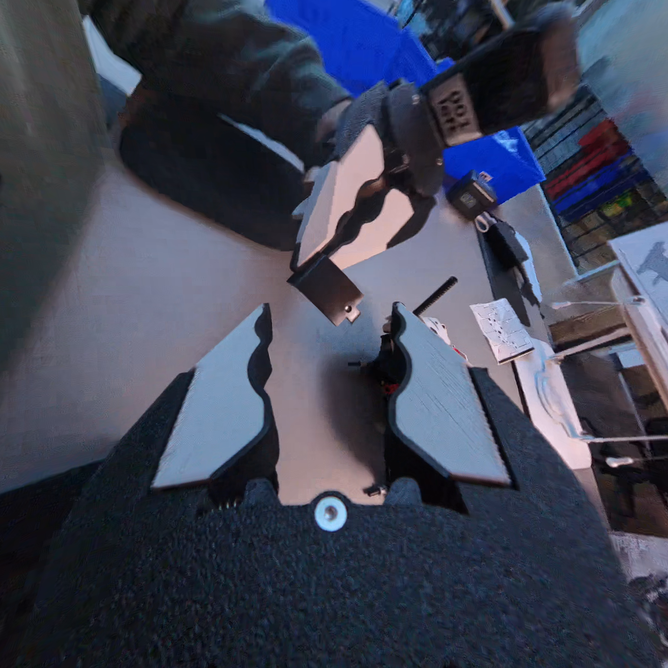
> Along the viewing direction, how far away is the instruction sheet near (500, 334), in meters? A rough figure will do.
approximately 0.48 m
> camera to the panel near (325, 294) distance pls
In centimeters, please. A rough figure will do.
approximately 15 cm
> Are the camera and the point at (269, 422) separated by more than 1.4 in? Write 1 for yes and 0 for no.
1
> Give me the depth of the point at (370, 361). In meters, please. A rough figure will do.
approximately 0.29 m
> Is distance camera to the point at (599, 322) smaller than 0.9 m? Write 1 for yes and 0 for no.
0
